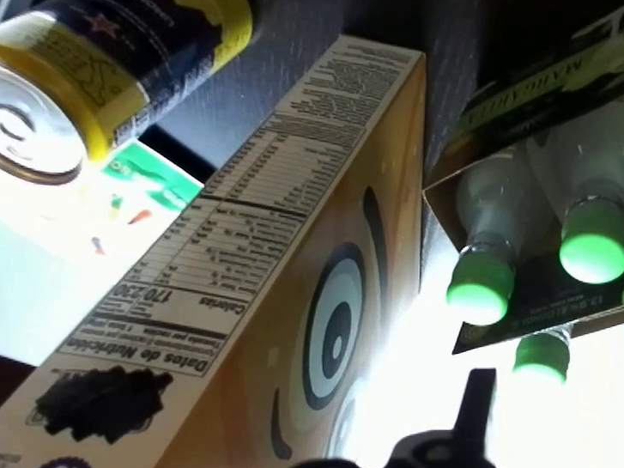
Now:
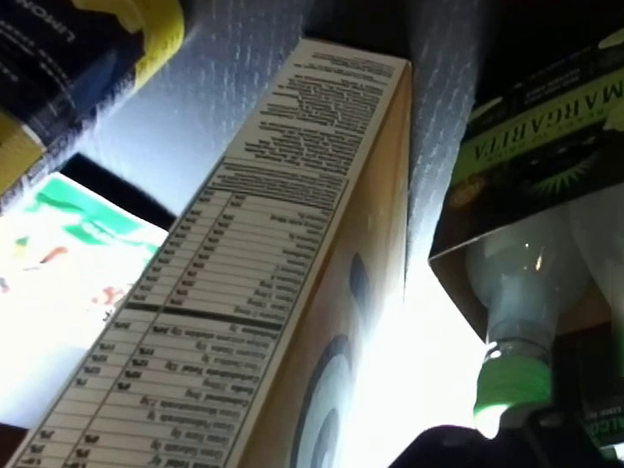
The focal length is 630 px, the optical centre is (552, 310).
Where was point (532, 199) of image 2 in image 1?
[502, 141]
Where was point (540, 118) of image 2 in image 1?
[519, 90]
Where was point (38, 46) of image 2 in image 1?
[149, 27]
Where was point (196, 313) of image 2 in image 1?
[247, 203]
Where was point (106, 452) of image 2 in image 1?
[182, 275]
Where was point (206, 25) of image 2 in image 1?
[269, 25]
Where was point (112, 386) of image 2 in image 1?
[187, 240]
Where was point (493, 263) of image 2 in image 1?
[473, 193]
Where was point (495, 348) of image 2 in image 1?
[469, 250]
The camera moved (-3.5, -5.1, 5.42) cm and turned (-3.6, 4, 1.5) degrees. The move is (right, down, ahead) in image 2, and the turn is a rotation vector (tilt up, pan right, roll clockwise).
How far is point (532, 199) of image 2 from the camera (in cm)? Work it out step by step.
Match in image 1: (502, 141)
Lens distortion: small
Without the rotation = (502, 141) rotated by (3.6, -4, -1.5) degrees = (451, 98)
Parallax in y = 98 − 199 = -101 px
Pixels from centre = 98 − 310 = -212 px
Depth = (focal length × move down − pixels from centre × move ahead) ÷ parallax = (630 × (-5.1) − (-212) × 5.42) ÷ (-101) = (-3213 − (-1149.04)) ÷ (-101) = -2063.96 ÷ (-101) = 20.4 cm
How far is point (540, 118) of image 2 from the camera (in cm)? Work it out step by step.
Match in image 1: (519, 90)
Lens distortion: small
Without the rotation = (519, 90) rotated by (3.6, -4, -1.5) degrees = (467, 44)
Parallax in y = 44 − 118 = -74 px
Pixels from centre = 44 − 310 = -266 px
Depth = (focal length × move down − pixels from centre × move ahead) ÷ parallax = (630 × (-5.1) − (-266) × 5.42) ÷ (-74) = (-3213 − (-1441.72)) ÷ (-74) = -1771.28 ÷ (-74) = 23.9 cm
